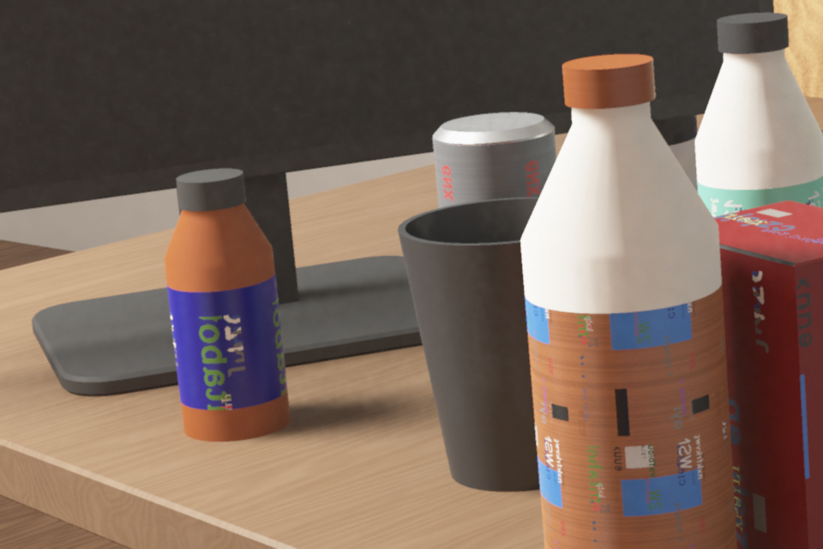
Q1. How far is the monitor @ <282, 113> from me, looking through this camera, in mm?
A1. 1193

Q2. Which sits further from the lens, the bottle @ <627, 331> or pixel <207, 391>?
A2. pixel <207, 391>

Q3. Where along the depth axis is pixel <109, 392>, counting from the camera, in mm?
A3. 1115

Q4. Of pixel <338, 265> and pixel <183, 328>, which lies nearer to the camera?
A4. pixel <183, 328>

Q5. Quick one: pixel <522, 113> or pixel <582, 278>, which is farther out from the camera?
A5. pixel <522, 113>

